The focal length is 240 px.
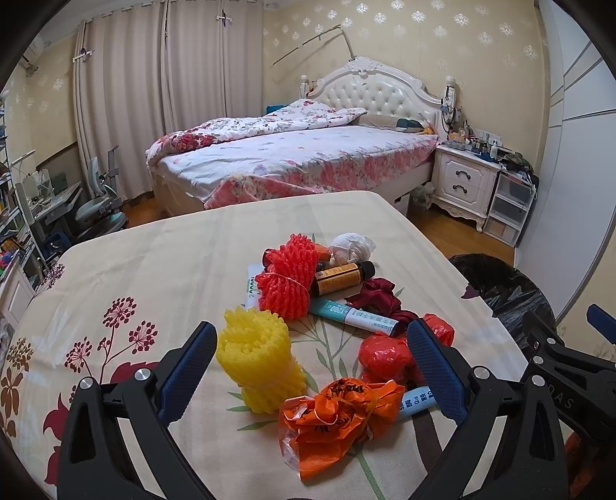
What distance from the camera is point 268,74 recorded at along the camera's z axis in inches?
100.11

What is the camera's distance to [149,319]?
0.215 m

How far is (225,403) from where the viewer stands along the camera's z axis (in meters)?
0.152

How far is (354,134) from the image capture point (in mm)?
1326

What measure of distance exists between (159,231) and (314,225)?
0.287m

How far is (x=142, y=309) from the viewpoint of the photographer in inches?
8.91

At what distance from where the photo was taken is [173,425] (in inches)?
5.06

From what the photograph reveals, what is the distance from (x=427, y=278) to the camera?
259 mm

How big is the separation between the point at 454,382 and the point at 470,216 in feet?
6.347

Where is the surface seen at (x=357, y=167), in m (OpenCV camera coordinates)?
(0.198, -0.389, 0.942)

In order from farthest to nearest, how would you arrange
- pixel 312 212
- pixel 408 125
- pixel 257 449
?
pixel 408 125 > pixel 312 212 > pixel 257 449

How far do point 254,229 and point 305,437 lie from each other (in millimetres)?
305

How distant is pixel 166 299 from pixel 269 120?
188.4cm

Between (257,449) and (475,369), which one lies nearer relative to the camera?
(475,369)

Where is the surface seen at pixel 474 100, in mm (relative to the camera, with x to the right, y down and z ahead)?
(1411, -1366, 1324)

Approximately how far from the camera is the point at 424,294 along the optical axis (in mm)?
239

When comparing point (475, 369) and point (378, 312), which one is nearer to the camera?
point (475, 369)

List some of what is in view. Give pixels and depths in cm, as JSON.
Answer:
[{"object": "bed", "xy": [292, 162], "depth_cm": 73.5}]
